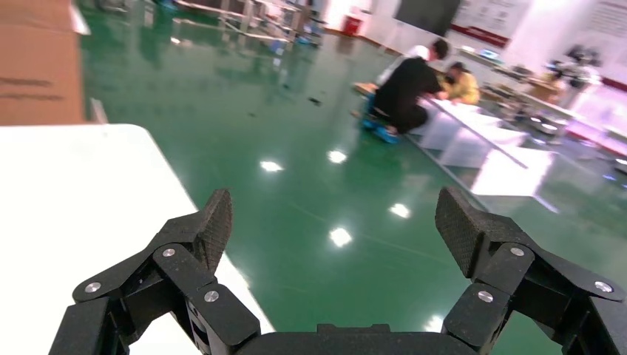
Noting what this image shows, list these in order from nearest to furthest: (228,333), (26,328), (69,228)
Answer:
(228,333), (26,328), (69,228)

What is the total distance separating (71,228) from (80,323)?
0.69 meters

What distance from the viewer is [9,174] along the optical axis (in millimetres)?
696

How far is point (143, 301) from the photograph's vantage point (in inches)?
3.65

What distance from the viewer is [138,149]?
87.4 centimetres

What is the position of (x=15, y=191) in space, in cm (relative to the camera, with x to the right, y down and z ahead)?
(-62.1, 2.2, 66.1)

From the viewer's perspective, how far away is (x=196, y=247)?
0.349ft

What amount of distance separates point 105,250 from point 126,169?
10.32 inches

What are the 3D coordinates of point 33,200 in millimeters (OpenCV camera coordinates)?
(-580, 39, 656)

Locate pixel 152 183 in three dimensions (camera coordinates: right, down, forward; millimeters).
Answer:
(-395, 6, 778)

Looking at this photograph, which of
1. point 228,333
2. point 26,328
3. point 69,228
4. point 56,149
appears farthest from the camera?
point 56,149

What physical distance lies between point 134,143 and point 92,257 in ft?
1.31

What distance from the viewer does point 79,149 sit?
81.5 cm

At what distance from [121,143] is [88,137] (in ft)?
0.28

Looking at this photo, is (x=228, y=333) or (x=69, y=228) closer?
(x=228, y=333)

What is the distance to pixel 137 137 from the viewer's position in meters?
0.91

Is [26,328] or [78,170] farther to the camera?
[78,170]

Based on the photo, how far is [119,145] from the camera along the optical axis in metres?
0.86

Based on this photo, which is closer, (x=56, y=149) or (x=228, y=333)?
(x=228, y=333)

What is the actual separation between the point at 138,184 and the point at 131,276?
30.19 inches

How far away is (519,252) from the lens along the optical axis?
99mm

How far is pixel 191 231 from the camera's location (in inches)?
4.32

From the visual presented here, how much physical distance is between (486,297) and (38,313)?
643 millimetres
